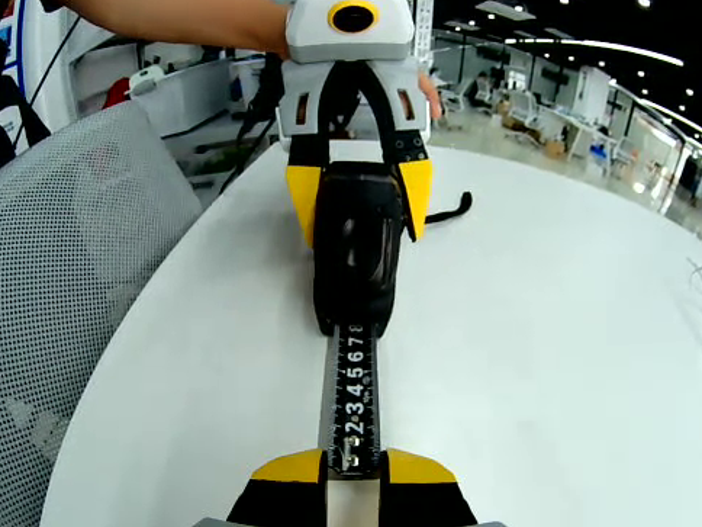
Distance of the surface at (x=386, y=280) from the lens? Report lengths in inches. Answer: 6.4 in.
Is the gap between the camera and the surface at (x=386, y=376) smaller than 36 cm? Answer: Yes.
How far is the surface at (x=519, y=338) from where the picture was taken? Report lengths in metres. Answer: 0.178 m.
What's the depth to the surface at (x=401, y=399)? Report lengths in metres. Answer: 0.147 m.
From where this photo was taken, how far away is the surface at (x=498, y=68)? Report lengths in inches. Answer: 163.6 in.
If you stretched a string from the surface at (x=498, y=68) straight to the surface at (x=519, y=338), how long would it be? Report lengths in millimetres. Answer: 5845 mm.
